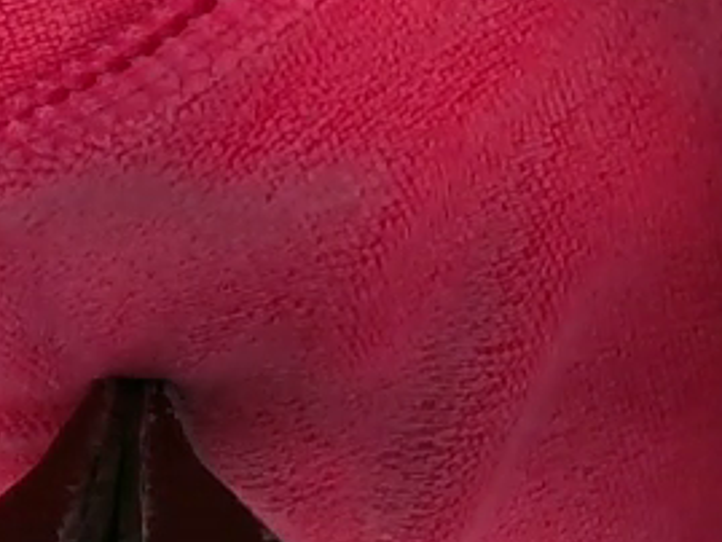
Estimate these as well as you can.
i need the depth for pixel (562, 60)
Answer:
approx. 13.2 centimetres
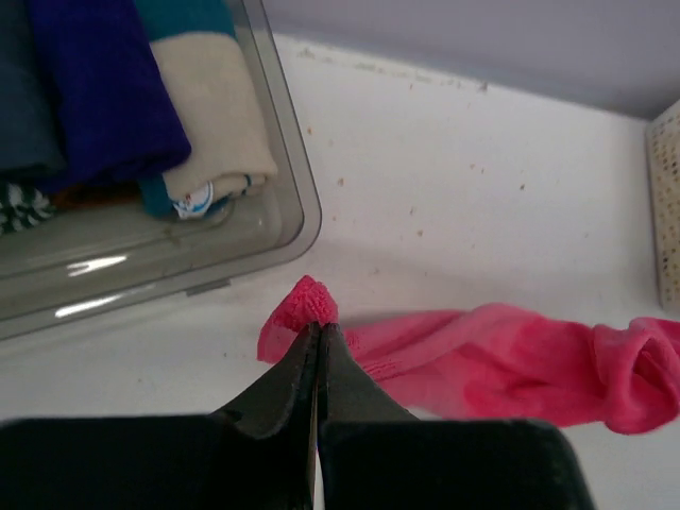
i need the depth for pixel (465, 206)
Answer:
approx. 50.0 centimetres
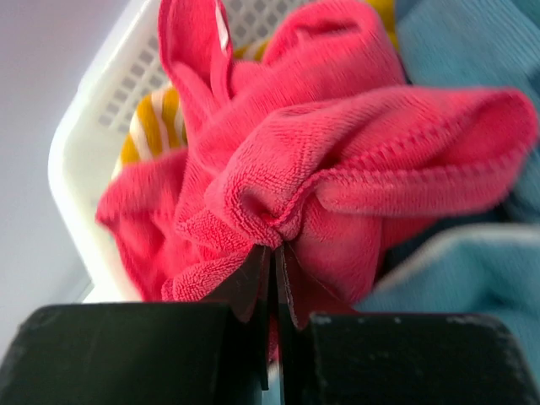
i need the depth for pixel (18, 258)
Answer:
approx. 28.1 centimetres
